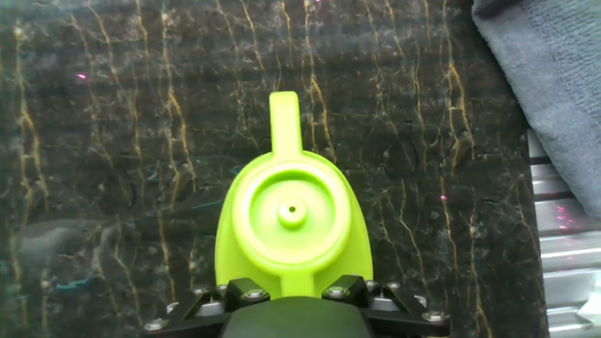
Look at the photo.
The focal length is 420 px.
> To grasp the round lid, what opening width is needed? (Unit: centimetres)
About 7.6 cm across.
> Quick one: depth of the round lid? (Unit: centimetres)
The round lid sits about 28.3 cm away.
